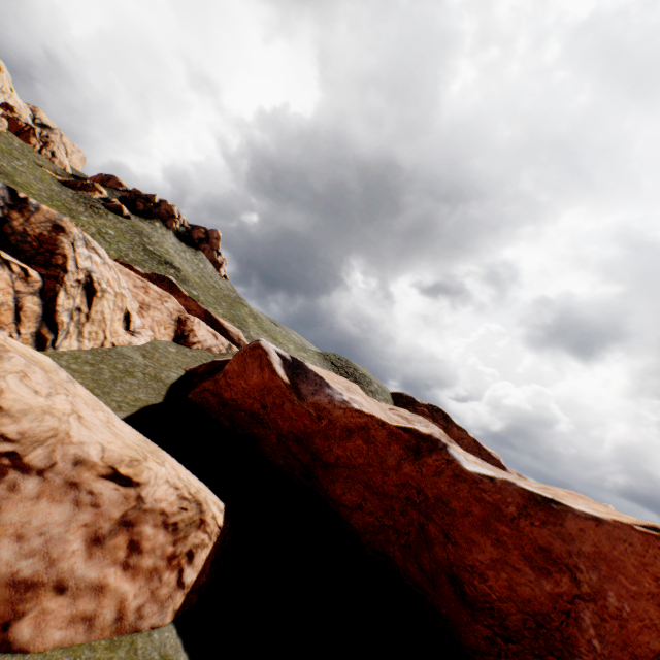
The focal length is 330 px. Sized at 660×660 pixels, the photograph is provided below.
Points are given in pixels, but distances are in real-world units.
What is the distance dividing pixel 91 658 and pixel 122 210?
2438 inches

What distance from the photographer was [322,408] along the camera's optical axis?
54.5ft

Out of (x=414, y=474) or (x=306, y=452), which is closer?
(x=414, y=474)

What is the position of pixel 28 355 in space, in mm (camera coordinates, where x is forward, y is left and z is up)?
(11078, 10126, -848)

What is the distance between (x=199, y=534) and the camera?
9930 mm

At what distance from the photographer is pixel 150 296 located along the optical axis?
91.9 feet

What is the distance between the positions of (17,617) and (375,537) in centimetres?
1308

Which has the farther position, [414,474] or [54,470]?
[414,474]

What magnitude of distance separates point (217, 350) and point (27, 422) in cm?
2369

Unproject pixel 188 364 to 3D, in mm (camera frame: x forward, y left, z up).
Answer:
(25344, 10890, -2653)

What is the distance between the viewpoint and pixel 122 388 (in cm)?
1716

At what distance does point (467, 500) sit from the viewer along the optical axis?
13.0 metres

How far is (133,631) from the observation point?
7.86m

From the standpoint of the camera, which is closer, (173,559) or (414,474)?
(173,559)

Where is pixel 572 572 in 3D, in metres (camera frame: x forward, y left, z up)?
(11.27, -8.30, -8.30)

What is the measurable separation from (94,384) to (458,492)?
1733 centimetres

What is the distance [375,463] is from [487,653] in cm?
787

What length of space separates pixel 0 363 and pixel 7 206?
41.0ft

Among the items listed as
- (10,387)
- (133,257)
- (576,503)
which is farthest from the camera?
(133,257)

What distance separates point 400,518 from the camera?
594 inches

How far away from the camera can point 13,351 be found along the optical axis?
10.2 meters

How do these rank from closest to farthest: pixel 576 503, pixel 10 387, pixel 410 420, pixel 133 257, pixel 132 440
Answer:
pixel 10 387, pixel 132 440, pixel 576 503, pixel 410 420, pixel 133 257

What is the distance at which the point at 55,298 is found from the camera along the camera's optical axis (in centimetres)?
1658
